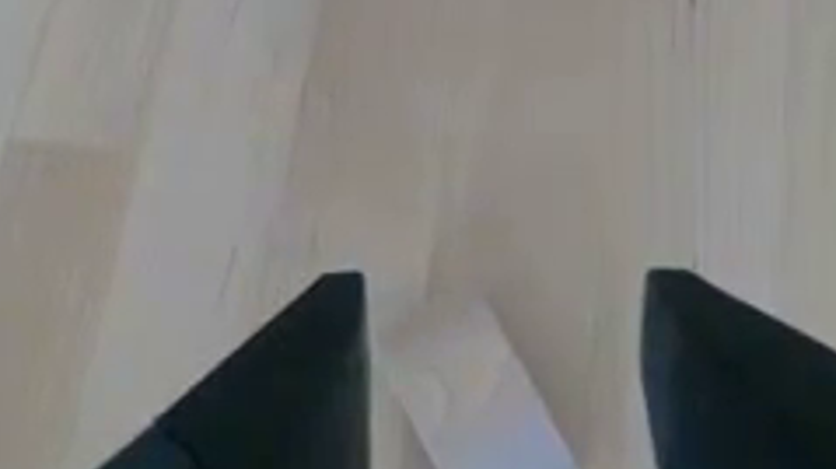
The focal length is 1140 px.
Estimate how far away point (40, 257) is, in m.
0.35
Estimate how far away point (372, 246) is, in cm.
32.8
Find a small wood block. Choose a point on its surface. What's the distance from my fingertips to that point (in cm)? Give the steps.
Where the fingertips would meet: pixel (520, 340), depth ≈ 10.9 cm
Small wood block: pixel (473, 414), depth ≈ 27.7 cm
Forward = object depth - fingertip depth = 27.7 - 10.9 = 16.8 cm
Right of the fingertips ≈ 0.5 cm
Down from the fingertips ≈ 4.7 cm
Distance = √(forward² + right² + down²) = √(16.8² + 0.5² + 4.7²) = 17.5 cm
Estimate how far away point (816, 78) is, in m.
0.32
